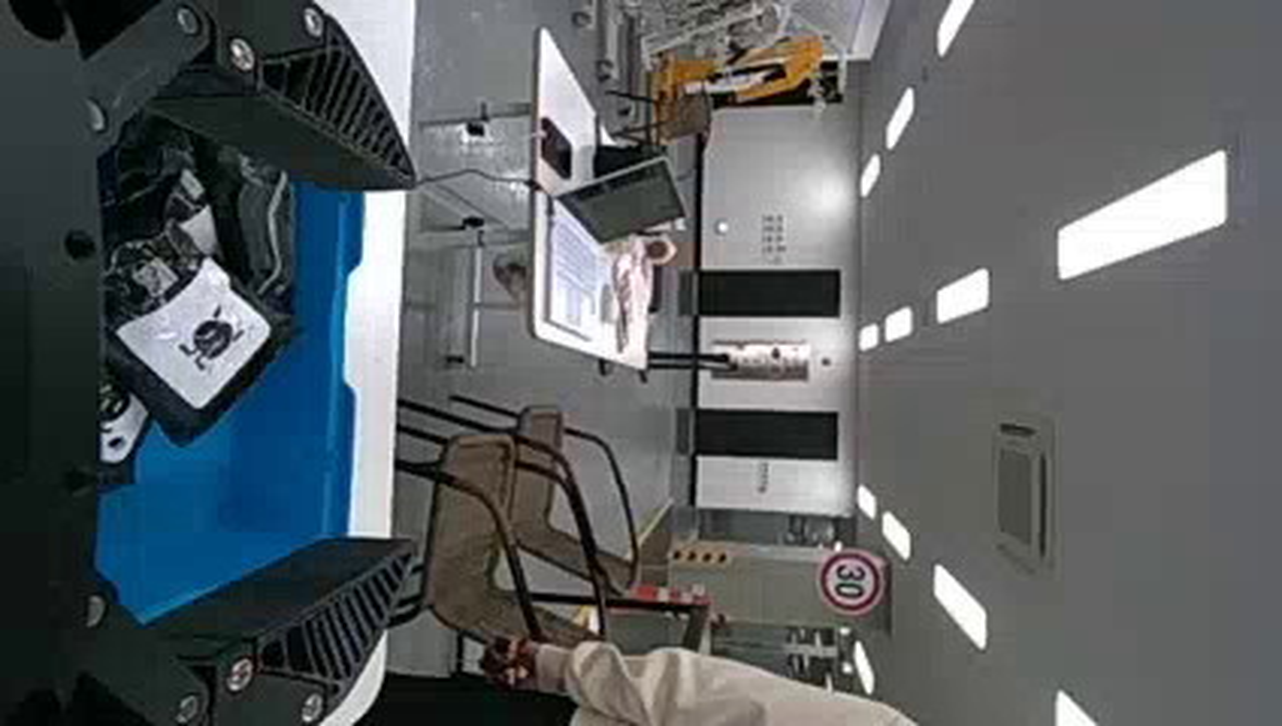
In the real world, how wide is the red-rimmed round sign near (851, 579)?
0.45 meters

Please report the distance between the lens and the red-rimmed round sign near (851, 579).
4.70 meters

